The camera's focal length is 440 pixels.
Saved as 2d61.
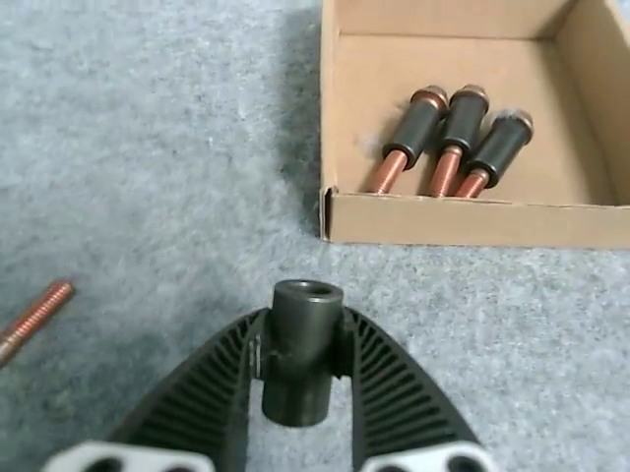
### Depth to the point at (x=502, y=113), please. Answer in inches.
8.8

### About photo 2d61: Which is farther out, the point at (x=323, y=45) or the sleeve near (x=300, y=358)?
point at (x=323, y=45)

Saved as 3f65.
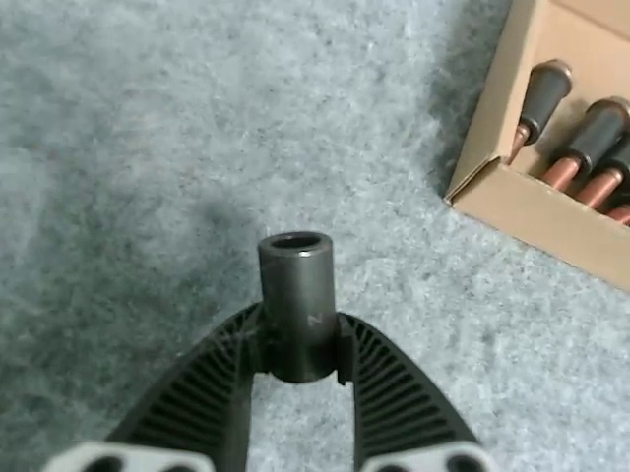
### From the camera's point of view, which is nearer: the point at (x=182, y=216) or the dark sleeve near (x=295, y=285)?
dark sleeve near (x=295, y=285)

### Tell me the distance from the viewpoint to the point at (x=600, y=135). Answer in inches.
7.8

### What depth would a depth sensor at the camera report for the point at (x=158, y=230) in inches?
6.2

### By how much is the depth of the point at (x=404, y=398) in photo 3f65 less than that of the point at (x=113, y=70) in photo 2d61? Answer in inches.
6.4

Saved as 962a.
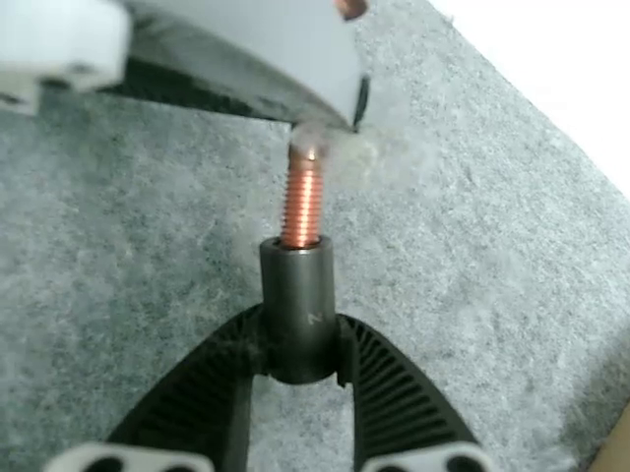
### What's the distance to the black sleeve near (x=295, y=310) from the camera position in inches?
4.2

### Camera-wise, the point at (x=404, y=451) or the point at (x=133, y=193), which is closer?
point at (x=404, y=451)

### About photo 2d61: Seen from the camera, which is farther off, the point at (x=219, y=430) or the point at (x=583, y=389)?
point at (x=583, y=389)

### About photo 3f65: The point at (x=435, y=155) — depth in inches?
7.7

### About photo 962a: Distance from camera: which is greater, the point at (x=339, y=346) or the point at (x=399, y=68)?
point at (x=399, y=68)

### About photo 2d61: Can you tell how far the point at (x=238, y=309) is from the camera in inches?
7.2

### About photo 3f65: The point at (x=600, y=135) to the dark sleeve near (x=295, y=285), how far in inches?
6.7

